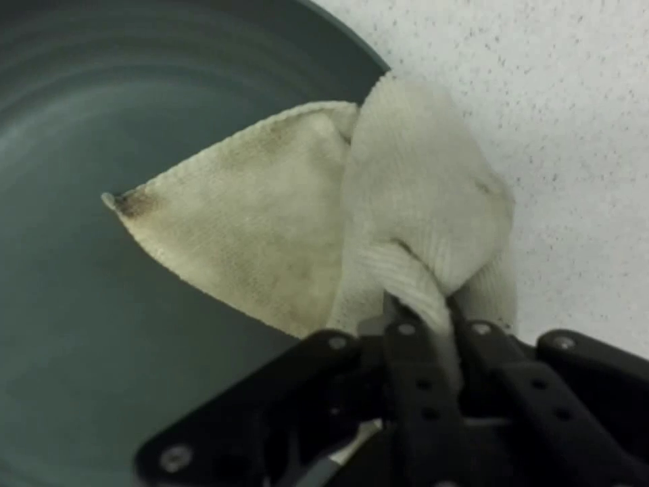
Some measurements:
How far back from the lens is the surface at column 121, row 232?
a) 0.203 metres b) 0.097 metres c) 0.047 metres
a)
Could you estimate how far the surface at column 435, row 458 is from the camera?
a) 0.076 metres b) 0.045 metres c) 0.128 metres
a)
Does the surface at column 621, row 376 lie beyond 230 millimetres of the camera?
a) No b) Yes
a)
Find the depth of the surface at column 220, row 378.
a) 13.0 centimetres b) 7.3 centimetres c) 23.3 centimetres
c)
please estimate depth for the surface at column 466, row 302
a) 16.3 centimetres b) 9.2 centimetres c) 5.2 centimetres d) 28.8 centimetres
a)
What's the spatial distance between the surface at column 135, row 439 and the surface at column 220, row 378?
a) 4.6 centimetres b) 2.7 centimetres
a)
